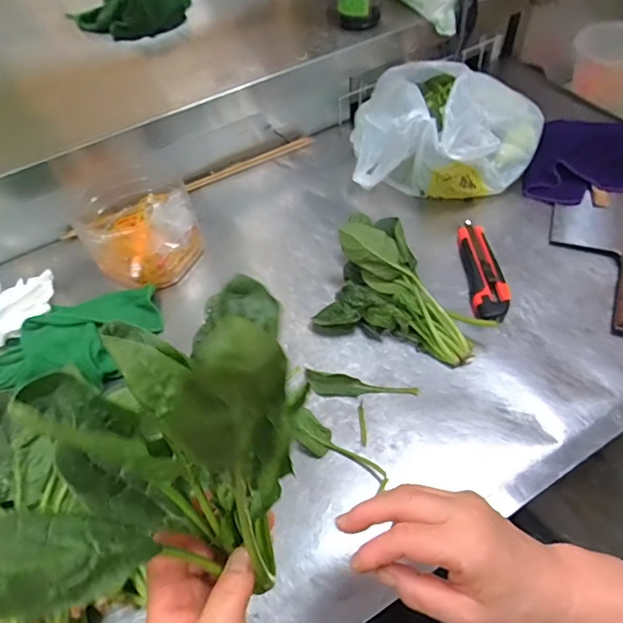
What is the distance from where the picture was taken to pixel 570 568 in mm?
301

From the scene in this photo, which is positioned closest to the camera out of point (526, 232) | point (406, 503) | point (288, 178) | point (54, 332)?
point (406, 503)

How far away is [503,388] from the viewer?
19.87 inches

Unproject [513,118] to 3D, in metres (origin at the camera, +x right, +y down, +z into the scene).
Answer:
(0.291, -0.279, 0.695)

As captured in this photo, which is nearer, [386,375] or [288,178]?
[386,375]

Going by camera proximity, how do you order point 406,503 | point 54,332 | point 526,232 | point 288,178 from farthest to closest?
1. point 288,178
2. point 526,232
3. point 54,332
4. point 406,503

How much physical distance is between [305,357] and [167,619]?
321mm

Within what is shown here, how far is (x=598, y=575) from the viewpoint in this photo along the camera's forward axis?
0.988ft

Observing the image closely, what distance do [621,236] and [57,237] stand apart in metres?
0.773

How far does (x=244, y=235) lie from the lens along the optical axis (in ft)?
2.132

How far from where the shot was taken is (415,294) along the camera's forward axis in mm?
543

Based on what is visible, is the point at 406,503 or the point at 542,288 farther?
the point at 542,288

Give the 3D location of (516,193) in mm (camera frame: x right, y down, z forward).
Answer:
(289, -166, 681)

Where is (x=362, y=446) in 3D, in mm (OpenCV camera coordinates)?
(51, 133, 474)

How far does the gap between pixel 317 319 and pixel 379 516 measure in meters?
0.292

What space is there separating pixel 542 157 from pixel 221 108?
1.503 ft

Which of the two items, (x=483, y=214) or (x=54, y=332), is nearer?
(x=54, y=332)

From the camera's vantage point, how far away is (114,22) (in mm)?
766

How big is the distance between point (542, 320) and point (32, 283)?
24.50 inches

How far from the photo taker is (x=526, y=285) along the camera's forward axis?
58.8 centimetres

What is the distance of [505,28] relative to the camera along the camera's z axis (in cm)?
90.0

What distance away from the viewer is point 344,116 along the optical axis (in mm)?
823

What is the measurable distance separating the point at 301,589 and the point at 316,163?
58.7 centimetres
